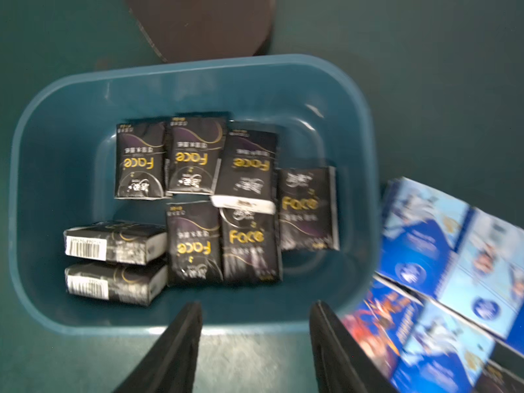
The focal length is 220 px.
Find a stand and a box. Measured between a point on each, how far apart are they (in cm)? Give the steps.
Stand: pixel (201, 27), depth ≈ 21.0 cm
Box: pixel (65, 136), depth ≈ 18.5 cm
Difference across the image ≈ 15.1 cm
Depth difference = 21.0 − 18.5 = 2.5 cm
Distance = √(difference across the image² + depth difference²) = √(15.1² + 2.5²) = 15.3 cm
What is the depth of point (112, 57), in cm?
23.2
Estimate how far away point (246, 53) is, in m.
0.205
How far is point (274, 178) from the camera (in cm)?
18.3
